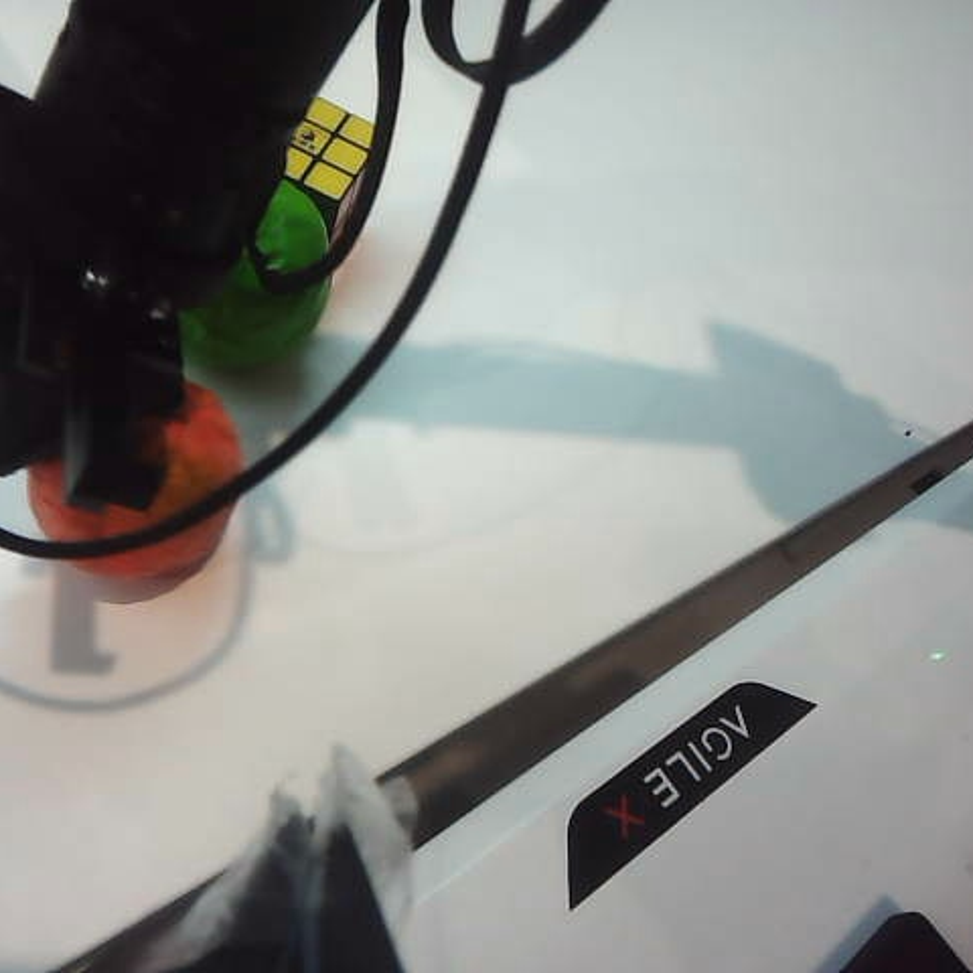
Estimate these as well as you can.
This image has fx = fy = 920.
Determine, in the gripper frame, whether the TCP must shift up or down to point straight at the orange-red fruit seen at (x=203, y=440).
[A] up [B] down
B
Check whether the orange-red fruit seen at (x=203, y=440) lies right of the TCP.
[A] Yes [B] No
B
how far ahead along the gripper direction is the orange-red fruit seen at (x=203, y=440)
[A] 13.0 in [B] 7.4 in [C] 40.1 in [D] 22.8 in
B
